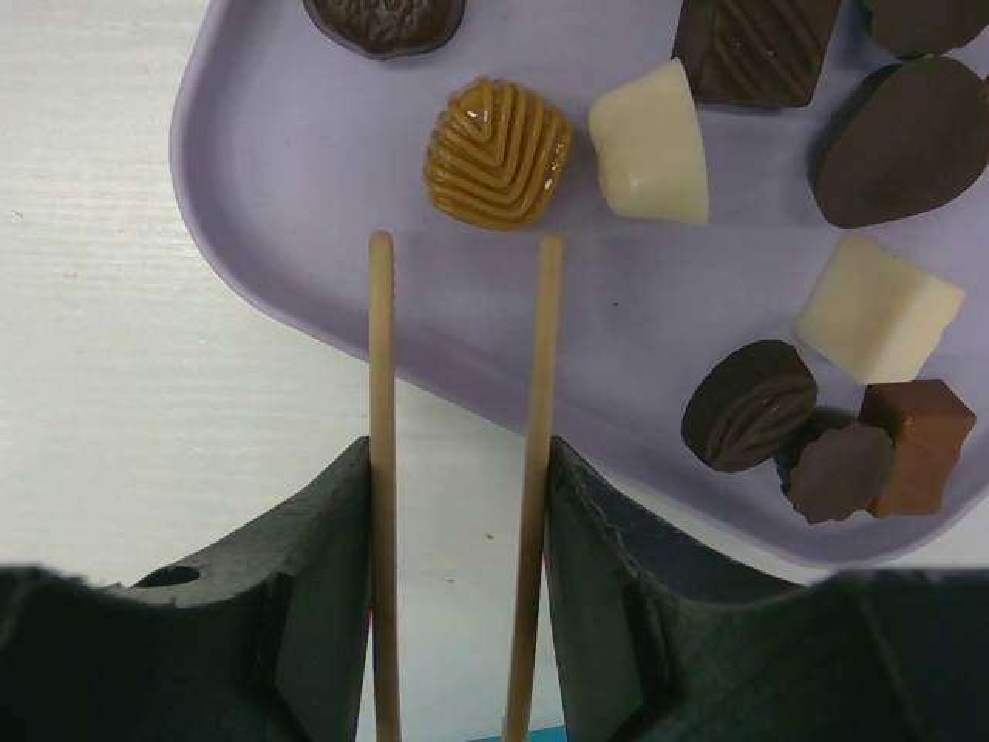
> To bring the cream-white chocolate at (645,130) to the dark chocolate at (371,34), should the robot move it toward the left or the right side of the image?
Left.
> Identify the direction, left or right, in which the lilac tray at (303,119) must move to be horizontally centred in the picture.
Right.
